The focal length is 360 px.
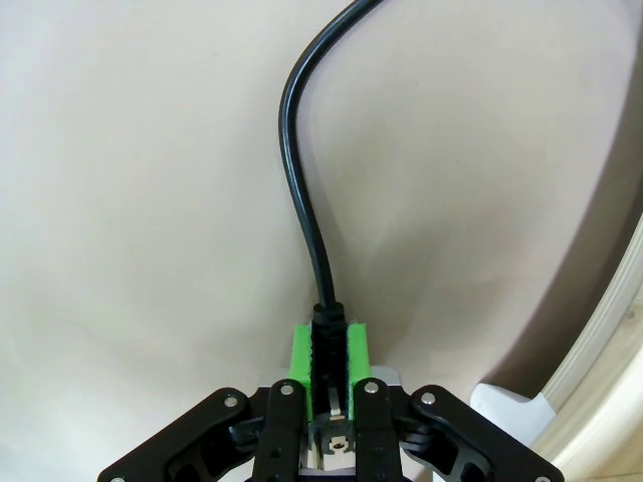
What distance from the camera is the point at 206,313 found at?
0.151m

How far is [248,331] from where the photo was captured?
0.504 ft

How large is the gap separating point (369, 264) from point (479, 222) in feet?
0.156

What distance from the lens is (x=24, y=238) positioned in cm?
14.1

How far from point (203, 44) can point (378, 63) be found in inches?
2.58

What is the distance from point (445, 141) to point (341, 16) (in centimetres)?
6.0

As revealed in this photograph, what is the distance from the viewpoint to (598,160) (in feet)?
0.411

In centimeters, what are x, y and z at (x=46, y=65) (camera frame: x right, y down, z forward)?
(-12.7, -8.3, 11.5)

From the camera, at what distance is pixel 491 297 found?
0.147 m

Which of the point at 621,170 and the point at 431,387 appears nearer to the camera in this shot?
the point at 431,387

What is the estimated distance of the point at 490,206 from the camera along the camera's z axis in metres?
0.134

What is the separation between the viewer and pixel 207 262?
0.144 meters

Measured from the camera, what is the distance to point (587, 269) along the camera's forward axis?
0.468 ft

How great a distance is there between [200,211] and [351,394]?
0.088 m

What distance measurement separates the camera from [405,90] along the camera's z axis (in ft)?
0.399

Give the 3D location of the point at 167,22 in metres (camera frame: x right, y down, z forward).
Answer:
(-0.062, -0.088, 0.113)

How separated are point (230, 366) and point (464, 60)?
163mm

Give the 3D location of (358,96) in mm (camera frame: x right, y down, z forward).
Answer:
(11, -54, 123)

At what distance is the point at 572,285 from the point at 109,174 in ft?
0.702

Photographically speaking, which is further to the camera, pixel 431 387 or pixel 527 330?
pixel 527 330

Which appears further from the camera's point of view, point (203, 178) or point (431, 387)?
point (203, 178)
